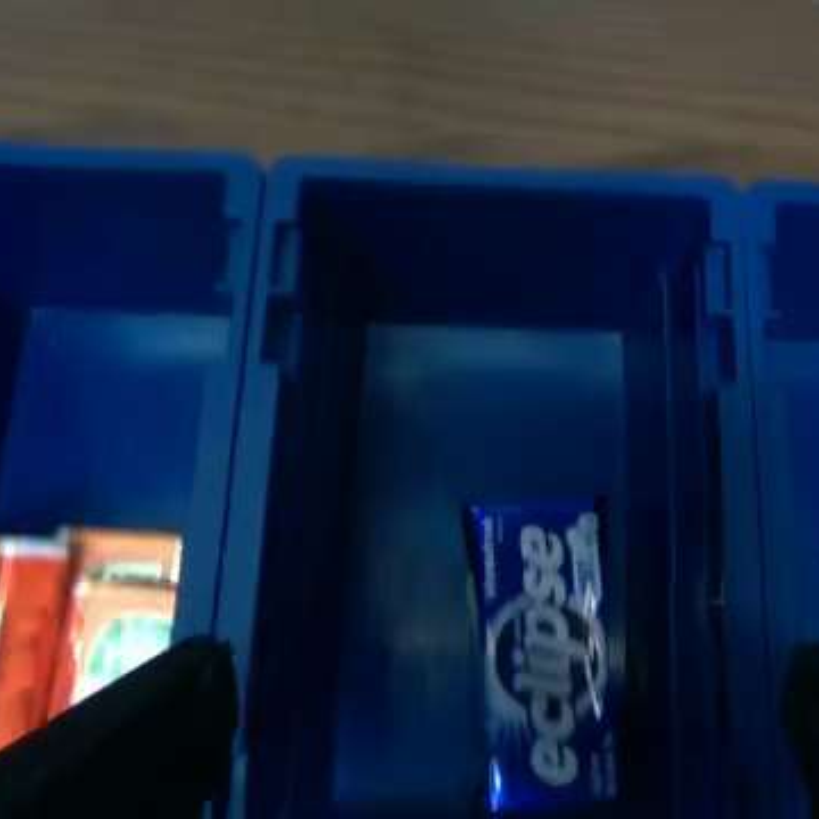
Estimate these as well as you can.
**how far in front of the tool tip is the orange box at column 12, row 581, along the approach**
approx. 2.6 inches

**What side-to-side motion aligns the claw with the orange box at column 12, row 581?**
left by 5.0 inches

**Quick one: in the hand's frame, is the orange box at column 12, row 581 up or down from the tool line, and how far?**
down by 1.9 inches

